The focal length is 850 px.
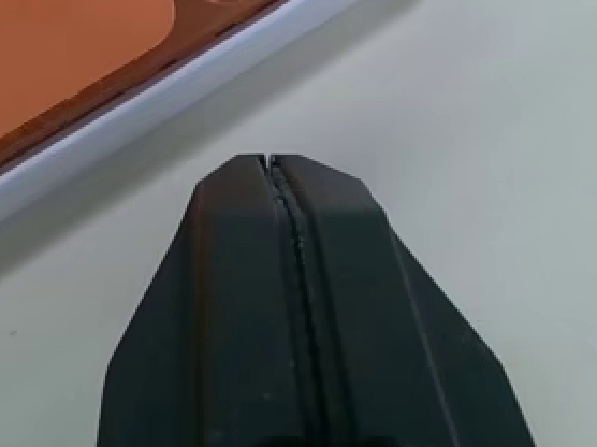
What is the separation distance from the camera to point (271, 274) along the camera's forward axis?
0.232 ft

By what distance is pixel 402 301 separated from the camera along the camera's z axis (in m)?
0.07

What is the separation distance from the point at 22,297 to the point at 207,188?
0.11 meters

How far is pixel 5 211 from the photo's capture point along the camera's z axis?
0.17 m

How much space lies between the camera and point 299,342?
0.221 ft

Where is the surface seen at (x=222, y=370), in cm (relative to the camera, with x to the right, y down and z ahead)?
(-0.6, 1.1, 6.3)

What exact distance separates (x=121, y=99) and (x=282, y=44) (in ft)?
0.17

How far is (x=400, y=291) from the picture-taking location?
2.81 inches

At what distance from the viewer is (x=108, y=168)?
0.622 ft

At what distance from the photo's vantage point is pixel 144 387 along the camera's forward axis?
6.5 cm

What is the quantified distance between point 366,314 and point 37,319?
0.12 m

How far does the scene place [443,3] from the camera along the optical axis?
0.761 feet

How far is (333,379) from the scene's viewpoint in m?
0.06

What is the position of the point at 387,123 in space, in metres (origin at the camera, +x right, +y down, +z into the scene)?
(0.022, -0.025, 0.214)

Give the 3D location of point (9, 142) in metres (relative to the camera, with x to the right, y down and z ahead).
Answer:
(-0.055, -0.015, 0.155)
